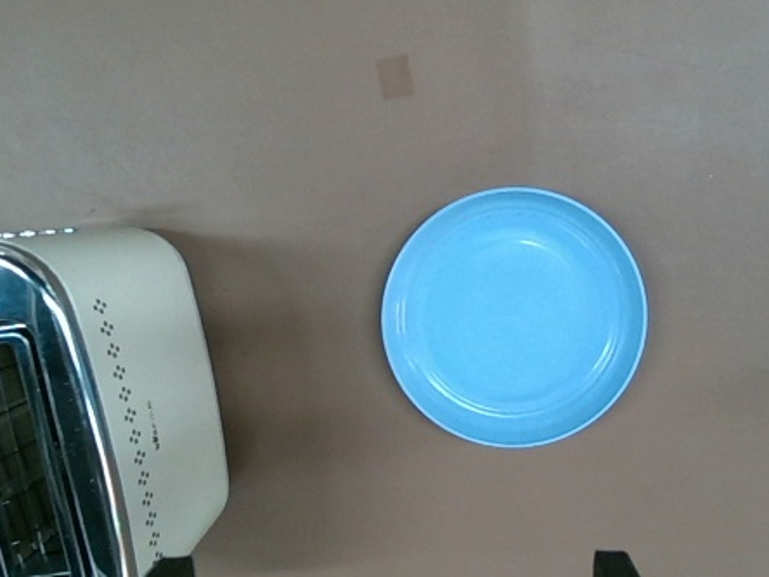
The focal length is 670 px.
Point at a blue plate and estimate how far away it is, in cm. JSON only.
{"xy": [515, 305], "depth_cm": 51.6}
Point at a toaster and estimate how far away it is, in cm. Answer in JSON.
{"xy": [58, 337], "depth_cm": 35.0}
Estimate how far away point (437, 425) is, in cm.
54.3
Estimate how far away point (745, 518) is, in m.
0.551
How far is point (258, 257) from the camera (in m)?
0.522
